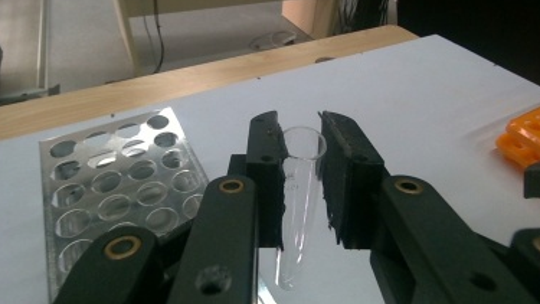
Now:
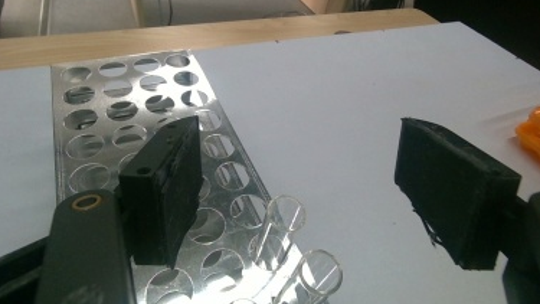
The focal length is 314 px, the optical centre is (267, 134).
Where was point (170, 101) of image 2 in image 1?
[151, 166]
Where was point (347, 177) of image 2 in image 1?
hidden
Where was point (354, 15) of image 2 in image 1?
[334, 39]
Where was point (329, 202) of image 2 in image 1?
[316, 239]
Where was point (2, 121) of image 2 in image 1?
[0, 193]
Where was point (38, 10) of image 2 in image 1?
[35, 59]
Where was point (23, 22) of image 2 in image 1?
[22, 72]
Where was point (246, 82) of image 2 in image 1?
[231, 124]
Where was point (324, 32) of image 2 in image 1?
[305, 61]
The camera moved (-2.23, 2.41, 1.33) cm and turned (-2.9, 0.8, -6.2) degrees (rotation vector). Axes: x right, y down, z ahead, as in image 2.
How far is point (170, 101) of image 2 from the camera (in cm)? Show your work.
In image 1: (151, 166)
Lens distortion: small
With the camera's turn undone = (151, 166) rotated by (2.9, -0.8, 6.2) degrees = (144, 137)
Disparity in y = 137 - 101 = 36 px
Pixels from centre = 137 - 134 = 3 px
Depth = (focal length · move down - pixels from centre · move ahead) / disparity = (314 · 2.41 - 3 · 1.33) / 36 = (756.74 - 3.99) / 36 = 752.75 / 36 = 20.9 cm
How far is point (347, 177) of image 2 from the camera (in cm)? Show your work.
In image 1: hidden, so can't triangulate
Estimated depth ≈ 28.4 cm
